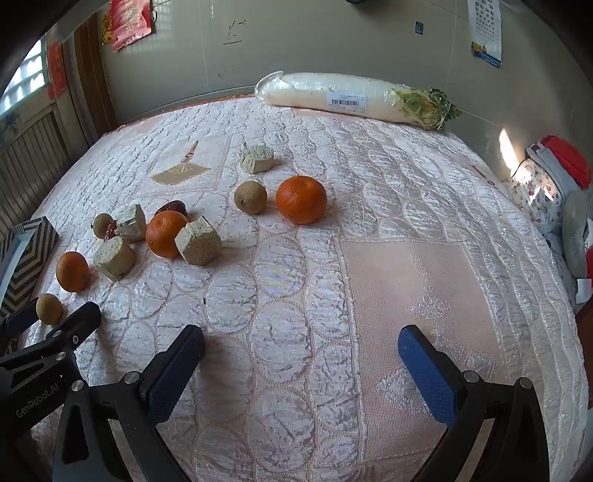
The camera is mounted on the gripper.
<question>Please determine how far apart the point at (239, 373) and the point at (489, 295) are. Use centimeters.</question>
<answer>Measured in 3D, the distance from the point at (239, 373) to the point at (489, 295) is 16.7 cm.</answer>
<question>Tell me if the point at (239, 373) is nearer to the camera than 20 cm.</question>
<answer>Yes.</answer>
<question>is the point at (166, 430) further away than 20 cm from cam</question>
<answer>No.</answer>
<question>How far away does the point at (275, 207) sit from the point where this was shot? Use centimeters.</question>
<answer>In this image, the depth of the point at (275, 207) is roughly 16.9 cm.</answer>
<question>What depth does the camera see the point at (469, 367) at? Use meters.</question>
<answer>Relative to the camera, the point at (469, 367) sits at a depth of 0.092 m.</answer>
